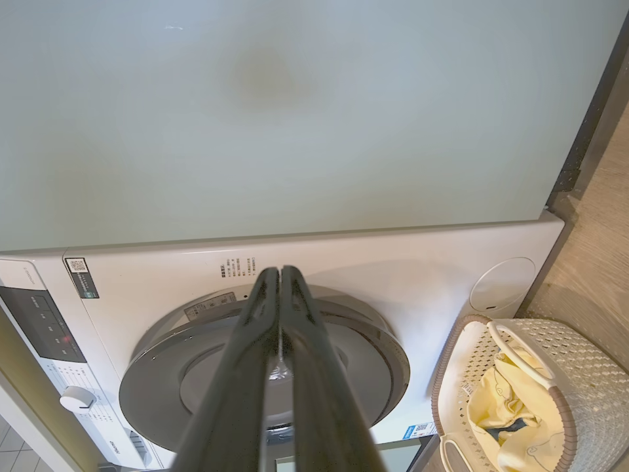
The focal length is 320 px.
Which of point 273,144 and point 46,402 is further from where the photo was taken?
point 46,402

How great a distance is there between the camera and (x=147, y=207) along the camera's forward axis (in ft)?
1.105

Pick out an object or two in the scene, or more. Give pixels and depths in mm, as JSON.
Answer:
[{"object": "control panel", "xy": [38, 324], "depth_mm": 404}, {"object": "white knob", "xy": [77, 398], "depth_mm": 478}]

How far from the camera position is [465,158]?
39.4 cm

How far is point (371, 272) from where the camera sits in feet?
1.494

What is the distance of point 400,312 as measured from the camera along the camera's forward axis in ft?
1.688

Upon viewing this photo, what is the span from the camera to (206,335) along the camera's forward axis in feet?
1.331

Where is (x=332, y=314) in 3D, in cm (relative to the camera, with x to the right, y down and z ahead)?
(2.2, 10.5, 42.8)

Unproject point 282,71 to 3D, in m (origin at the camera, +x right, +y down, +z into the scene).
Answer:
(-0.031, -0.156, 0.300)

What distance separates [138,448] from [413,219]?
68.8 centimetres

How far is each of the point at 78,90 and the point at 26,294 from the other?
28.4 cm

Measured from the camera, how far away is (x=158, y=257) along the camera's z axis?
0.368 metres

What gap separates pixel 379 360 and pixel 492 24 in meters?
0.444

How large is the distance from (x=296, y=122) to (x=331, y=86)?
48 millimetres

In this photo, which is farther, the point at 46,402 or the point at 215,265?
the point at 46,402

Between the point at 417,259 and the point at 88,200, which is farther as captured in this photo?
the point at 417,259

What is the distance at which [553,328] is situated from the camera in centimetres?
49.2

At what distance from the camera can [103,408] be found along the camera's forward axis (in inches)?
20.33
